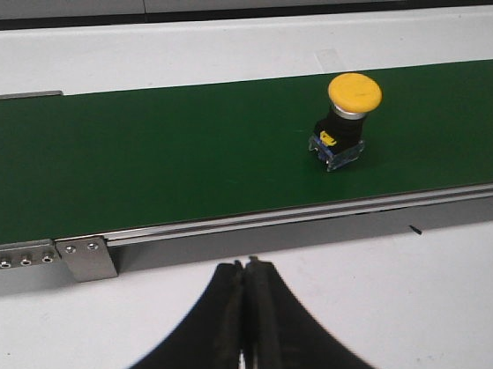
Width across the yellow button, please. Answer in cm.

3.8

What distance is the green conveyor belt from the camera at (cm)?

34.9

